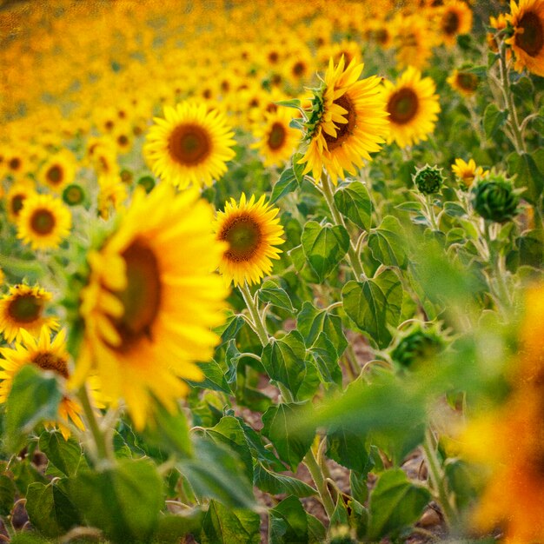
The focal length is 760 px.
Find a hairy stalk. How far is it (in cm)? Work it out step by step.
Location: (341, 222)
Endpoints: (321, 175), (361, 277)
Apparent size = sqrt((361 - 321)**2 + (277 - 175)**2) = 110 px
True size ~ 17.0 cm
Distance = focal length * true size / apparent size = 760 * 17.0 / 110 = 117.5 cm
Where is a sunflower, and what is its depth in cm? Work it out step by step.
Location: (152, 301)
Endpoints: (136, 427), (173, 189)
Apparent size = sqrt((173 - 136)**2 + (427 - 189)**2) = 241 px
True size ~ 21.6 cm
Distance = focal length * true size / apparent size = 760 * 21.6 / 241 = 68.1 cm
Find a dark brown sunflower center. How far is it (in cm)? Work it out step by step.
Location: (139, 295)
Endpoints: (129, 347), (144, 244)
Apparent size = sqrt((144 - 129)**2 + (347 - 244)**2) = 104 px
True size ~ 9.4 cm
Distance = focal length * true size / apparent size = 760 * 9.4 / 104 = 68.7 cm
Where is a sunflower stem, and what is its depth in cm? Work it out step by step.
Location: (510, 100)
Endpoints: (500, 42), (520, 152)
Apparent size = sqrt((520 - 500)**2 + (152 - 42)**2) = 112 px
True size ~ 22.9 cm
Distance = focal length * true size / apparent size = 760 * 22.9 / 112 = 155.4 cm
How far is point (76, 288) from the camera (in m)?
0.639
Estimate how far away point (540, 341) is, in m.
0.569
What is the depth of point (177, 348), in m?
0.677
